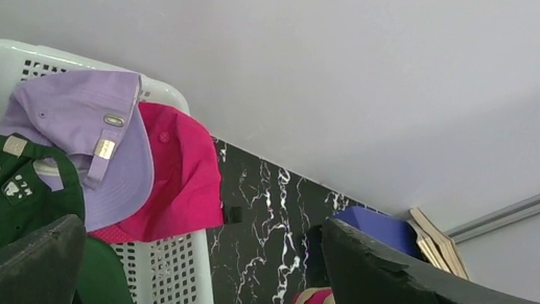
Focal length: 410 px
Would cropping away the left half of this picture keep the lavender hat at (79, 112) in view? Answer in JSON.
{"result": "no"}

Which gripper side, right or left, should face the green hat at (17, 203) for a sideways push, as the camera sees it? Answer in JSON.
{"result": "left"}

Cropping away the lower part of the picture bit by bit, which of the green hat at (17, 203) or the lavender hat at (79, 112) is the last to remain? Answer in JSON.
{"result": "the lavender hat"}

